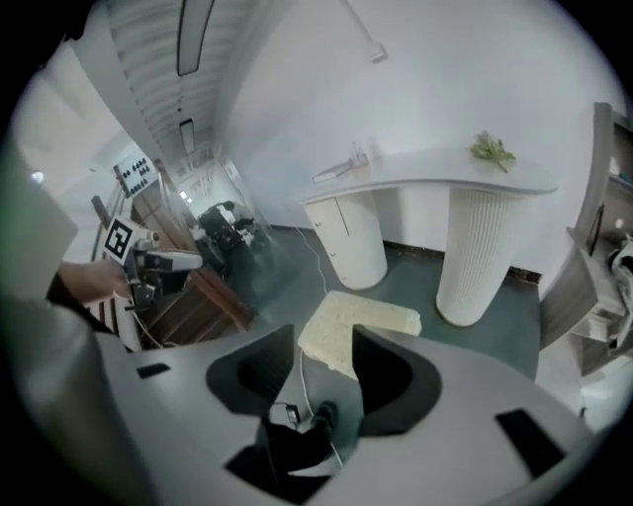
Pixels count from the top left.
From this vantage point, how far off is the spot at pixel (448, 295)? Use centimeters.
57.6
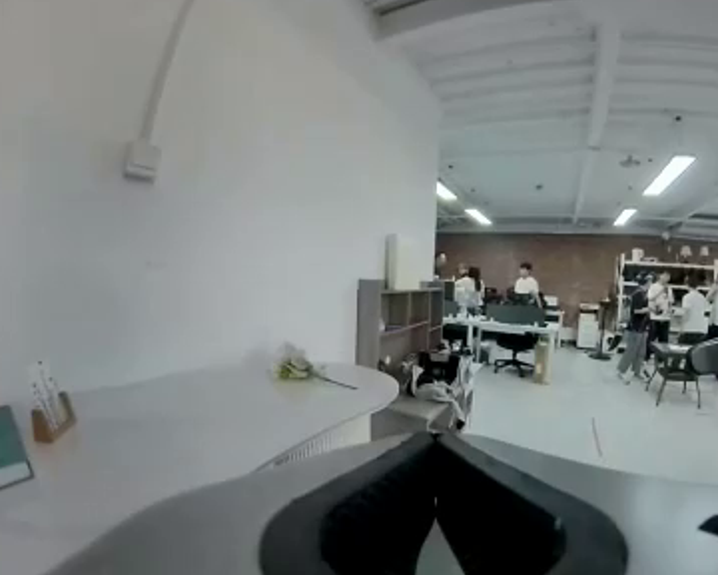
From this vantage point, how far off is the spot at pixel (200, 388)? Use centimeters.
77.9
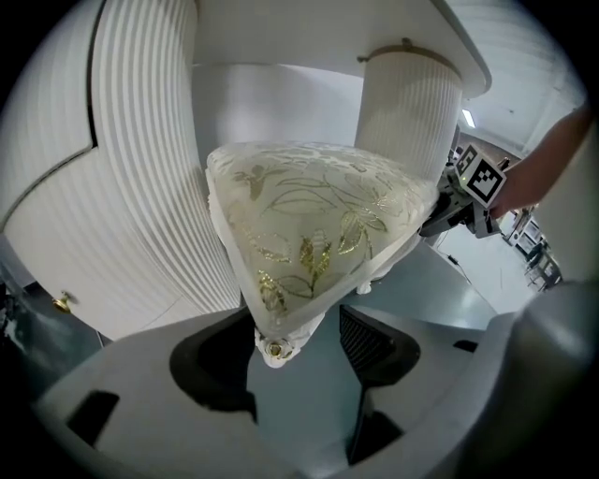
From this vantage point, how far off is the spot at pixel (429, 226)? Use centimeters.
22.6
